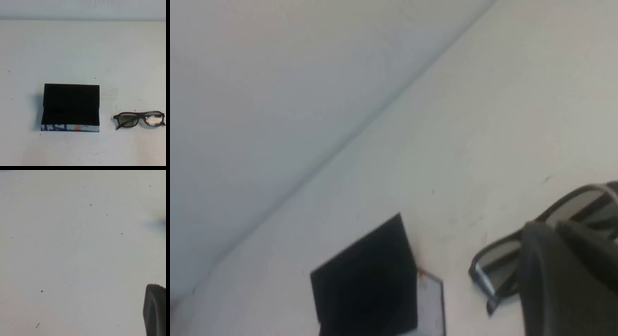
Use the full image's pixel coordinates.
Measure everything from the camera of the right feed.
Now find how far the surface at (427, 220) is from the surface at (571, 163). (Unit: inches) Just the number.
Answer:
7.4
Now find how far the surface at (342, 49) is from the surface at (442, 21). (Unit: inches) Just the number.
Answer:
6.9
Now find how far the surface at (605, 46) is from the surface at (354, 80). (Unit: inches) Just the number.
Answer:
16.6
